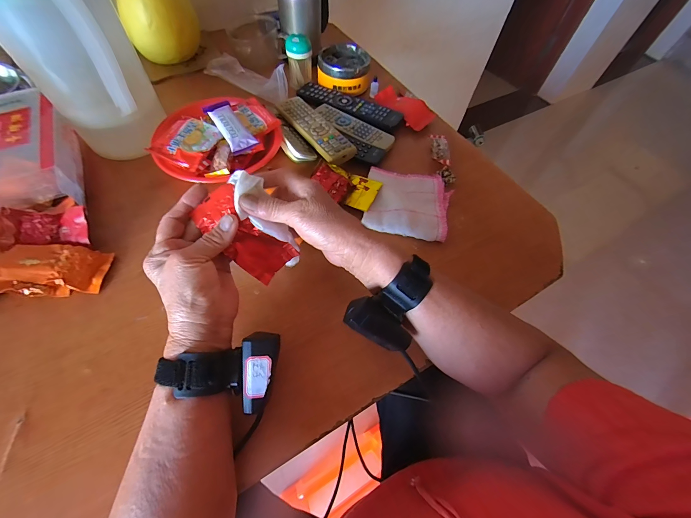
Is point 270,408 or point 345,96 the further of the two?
point 345,96

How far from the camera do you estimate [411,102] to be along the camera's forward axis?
0.568 m

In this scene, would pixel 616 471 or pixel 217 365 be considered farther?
pixel 217 365

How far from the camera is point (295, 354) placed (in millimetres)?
347

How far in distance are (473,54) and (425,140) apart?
1004 mm

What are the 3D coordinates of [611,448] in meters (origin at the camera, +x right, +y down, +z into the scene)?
(0.178, 0.127, 0.199)

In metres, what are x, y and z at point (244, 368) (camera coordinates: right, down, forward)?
(-0.093, 0.101, 0.271)

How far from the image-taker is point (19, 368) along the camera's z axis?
315 mm

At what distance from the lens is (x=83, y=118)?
41.9 cm

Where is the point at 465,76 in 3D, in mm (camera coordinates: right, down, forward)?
(523, -800, 1297)

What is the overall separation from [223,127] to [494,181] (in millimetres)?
422

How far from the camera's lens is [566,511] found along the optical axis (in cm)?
19.0

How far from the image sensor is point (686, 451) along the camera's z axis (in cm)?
17.5

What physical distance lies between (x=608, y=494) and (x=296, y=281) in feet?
1.063

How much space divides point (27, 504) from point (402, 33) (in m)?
1.381

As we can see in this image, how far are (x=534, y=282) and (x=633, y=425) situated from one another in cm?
23.0

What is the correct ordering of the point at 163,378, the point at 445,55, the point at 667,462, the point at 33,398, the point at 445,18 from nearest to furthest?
the point at 667,462
the point at 163,378
the point at 33,398
the point at 445,18
the point at 445,55

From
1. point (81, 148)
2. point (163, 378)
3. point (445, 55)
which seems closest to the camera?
point (163, 378)

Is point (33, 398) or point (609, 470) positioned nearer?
point (609, 470)

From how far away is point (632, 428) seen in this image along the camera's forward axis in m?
0.198

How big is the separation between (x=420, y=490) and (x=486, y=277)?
0.839 feet

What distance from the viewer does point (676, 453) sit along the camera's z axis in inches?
6.89

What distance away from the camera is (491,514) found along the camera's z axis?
22.0 centimetres
